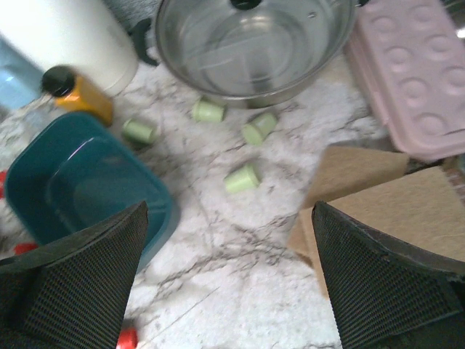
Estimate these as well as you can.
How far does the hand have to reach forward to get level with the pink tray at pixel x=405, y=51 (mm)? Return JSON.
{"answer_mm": 254}
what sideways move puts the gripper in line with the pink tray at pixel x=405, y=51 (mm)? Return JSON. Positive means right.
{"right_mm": 213}
